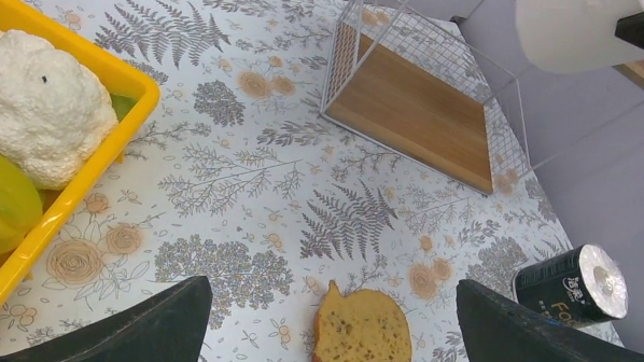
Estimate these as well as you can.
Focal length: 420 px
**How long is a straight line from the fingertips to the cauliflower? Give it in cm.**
About 26.5 centimetres

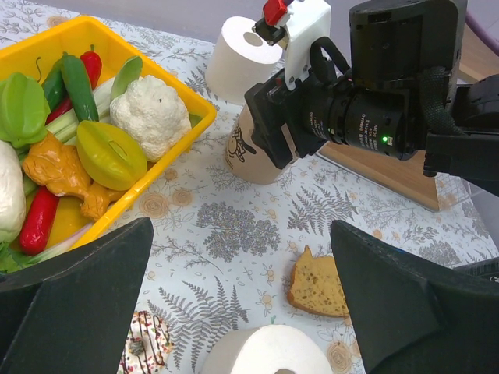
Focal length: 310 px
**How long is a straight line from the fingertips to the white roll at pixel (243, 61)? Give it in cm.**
About 39.9 centimetres

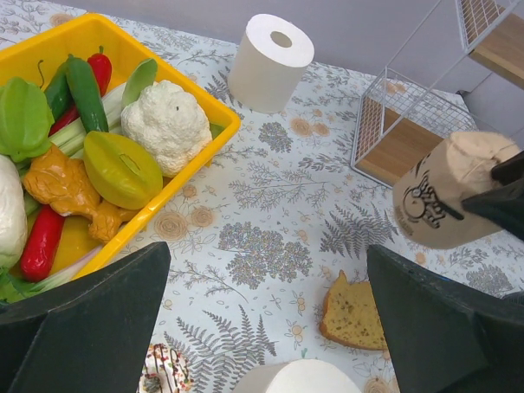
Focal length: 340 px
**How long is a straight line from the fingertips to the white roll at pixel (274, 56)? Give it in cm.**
About 40.1 centimetres

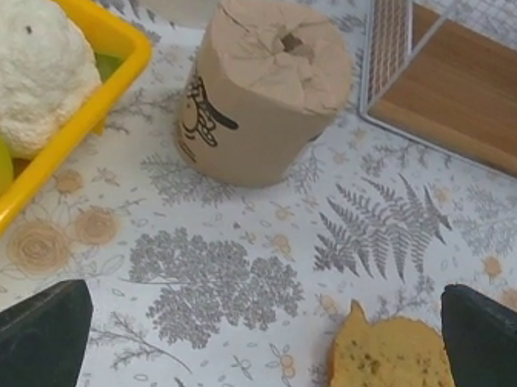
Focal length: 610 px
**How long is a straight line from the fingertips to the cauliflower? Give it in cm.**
About 28.4 centimetres

